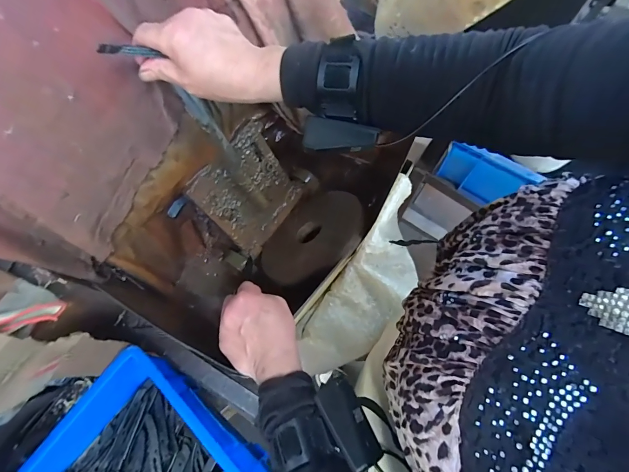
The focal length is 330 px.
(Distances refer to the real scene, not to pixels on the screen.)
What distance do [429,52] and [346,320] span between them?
1.283 feet

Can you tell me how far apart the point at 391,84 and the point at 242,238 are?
0.359 metres

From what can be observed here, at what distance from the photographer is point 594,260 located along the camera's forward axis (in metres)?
0.190

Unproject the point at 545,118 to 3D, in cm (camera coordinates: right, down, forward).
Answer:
(16.9, -8.6, 24.4)

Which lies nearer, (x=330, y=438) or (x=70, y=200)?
(x=330, y=438)

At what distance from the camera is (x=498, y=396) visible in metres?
0.179

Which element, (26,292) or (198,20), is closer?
(198,20)

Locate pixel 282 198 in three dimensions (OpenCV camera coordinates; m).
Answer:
(-0.058, -0.069, 0.601)

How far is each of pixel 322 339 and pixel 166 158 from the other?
335mm

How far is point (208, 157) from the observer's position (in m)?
0.470

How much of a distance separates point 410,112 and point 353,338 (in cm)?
36.2

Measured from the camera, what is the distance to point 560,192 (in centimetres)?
23.2

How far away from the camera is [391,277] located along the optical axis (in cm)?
58.3

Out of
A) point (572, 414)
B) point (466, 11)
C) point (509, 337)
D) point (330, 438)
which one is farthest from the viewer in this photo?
point (466, 11)

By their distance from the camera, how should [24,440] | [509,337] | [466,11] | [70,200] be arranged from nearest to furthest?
[509,337], [70,200], [24,440], [466,11]

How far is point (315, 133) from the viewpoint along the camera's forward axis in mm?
310

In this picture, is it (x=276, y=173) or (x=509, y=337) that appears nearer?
(x=509, y=337)

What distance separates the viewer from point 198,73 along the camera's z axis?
0.298 m

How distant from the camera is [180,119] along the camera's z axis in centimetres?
38.6

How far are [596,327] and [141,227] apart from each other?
1.462 feet

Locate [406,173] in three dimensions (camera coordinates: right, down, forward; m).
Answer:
(0.165, -0.112, 0.597)

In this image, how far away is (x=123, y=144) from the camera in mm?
353

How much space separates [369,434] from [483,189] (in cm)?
57.7
